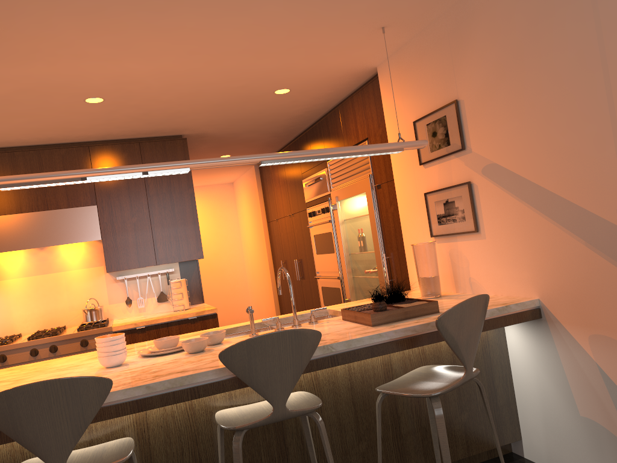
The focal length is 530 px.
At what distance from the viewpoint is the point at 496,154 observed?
289cm

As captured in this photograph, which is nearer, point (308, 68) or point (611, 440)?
point (611, 440)

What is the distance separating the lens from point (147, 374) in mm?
2281

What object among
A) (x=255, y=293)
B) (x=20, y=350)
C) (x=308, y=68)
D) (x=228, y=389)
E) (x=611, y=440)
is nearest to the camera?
(x=228, y=389)

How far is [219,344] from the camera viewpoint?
277cm

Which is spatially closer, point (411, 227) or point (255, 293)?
point (411, 227)

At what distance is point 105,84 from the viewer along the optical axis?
3.49 meters

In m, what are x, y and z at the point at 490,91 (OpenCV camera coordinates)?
(0.98, -0.75, 2.86)

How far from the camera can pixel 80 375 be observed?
249 centimetres

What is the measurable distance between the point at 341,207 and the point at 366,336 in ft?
9.02

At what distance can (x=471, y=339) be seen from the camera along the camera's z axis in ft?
7.31

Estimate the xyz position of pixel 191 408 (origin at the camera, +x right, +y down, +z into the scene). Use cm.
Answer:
(-53, 80, 243)

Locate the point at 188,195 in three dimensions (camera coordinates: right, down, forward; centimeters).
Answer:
(-115, -34, 514)

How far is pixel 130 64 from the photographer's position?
3220 millimetres

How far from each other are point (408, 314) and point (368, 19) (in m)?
1.69

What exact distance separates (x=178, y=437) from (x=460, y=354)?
1295mm

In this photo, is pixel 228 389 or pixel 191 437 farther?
pixel 191 437

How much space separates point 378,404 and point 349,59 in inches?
94.3

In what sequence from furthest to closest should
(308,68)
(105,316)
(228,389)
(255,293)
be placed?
(255,293), (105,316), (308,68), (228,389)

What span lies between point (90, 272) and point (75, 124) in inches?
58.6

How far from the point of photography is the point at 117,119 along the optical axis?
4.35 m

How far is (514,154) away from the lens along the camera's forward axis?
276 cm

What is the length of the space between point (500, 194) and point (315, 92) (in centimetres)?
204
